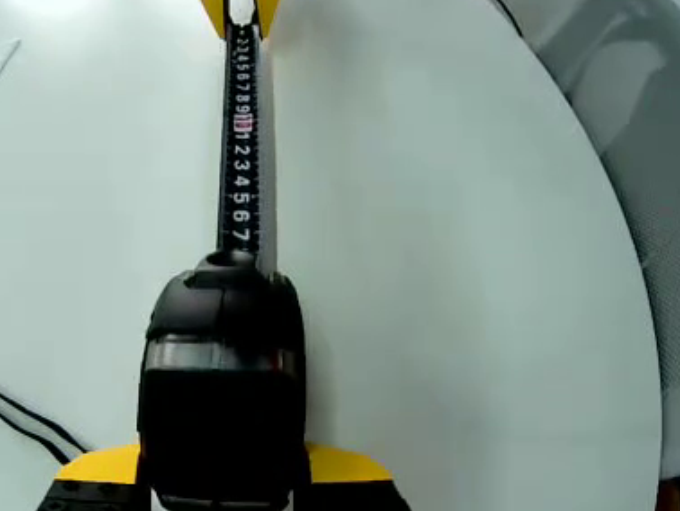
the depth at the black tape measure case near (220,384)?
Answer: The camera is 8.0 centimetres from the black tape measure case near (220,384).
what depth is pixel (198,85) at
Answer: About 23.7 centimetres.
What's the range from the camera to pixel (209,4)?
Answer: 21.3 centimetres, roughly.
